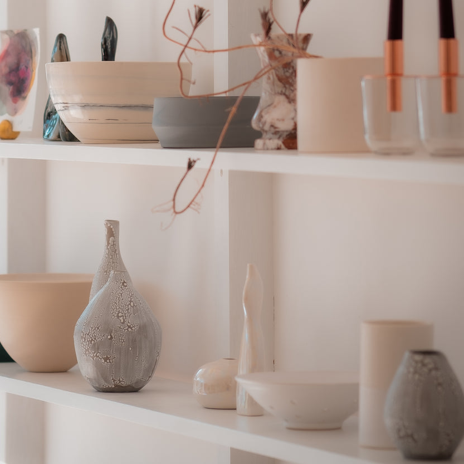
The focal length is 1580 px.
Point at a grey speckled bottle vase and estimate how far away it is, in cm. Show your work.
Position in the image: (116, 327)
Opposite edges: (109, 220), (121, 390)
Size in pixels = √((121 − 109)² + (390 − 220)²) = 170 px
Real size ≈ 26.0 cm
Depth = focal length × real size ÷ size in pixels = 1580 × 26.0 ÷ 170 = 241.6 cm
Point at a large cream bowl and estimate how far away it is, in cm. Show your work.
Position in the image: (112, 97)
Opposite edges: (53, 101), (186, 91)
Size in pixels = √((186 − 53)² + (101 − 91)²) = 133 px
Real size ≈ 20.8 cm
Depth = focal length × real size ÷ size in pixels = 1580 × 20.8 ÷ 133 = 247.1 cm
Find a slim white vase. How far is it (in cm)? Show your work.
Position in the image: (251, 340)
Opposite edges: (246, 414), (254, 265)
Size in pixels = √((254 − 246)² + (414 − 265)²) = 149 px
Real size ≈ 21.4 cm
Depth = focal length × real size ÷ size in pixels = 1580 × 21.4 ÷ 149 = 226.9 cm
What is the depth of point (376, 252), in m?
2.30
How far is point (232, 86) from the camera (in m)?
2.35
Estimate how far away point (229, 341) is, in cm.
232.4
